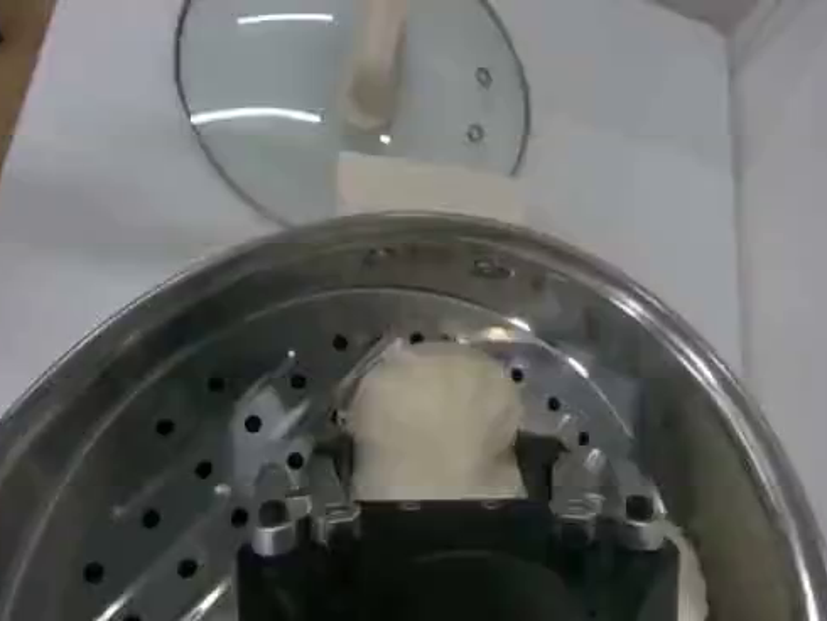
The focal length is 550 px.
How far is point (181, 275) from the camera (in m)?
0.151
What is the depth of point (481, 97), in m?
0.475
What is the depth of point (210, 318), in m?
0.186
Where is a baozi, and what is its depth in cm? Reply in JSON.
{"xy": [431, 422], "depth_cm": 19.1}
